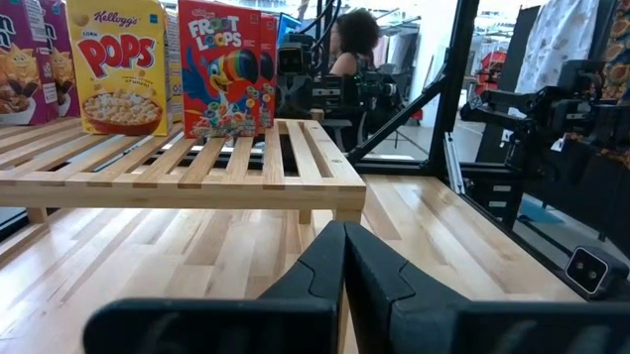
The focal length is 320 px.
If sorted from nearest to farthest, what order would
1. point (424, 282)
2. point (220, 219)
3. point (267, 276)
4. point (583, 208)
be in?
point (424, 282) → point (267, 276) → point (220, 219) → point (583, 208)

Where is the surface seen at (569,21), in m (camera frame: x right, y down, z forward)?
(2.398, -1.464, 2.995)

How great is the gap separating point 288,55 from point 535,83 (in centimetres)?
362.1

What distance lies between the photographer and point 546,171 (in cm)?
82.8

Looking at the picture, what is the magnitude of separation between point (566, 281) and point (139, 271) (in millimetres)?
538

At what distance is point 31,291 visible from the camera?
339 mm

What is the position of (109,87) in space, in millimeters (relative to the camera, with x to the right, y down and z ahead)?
(-187, -81, 291)

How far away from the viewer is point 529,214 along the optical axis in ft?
9.644

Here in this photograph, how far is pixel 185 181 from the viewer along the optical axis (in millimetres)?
207

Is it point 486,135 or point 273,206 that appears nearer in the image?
point 273,206

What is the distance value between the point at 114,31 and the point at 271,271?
0.977 ft

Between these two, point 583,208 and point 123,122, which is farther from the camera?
point 583,208

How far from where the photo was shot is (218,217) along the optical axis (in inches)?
20.44

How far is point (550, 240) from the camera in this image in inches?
95.55

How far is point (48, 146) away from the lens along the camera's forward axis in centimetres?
26.1

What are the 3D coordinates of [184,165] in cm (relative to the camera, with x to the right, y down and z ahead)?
(-11.3, -1.0, 27.7)

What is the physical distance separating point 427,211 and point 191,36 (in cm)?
48.1

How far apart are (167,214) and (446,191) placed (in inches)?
22.08

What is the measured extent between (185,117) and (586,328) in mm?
317

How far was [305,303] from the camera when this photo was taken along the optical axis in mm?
35

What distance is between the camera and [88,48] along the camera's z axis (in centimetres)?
27.8

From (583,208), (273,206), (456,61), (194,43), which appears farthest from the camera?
(583,208)

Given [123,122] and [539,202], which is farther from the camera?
[539,202]
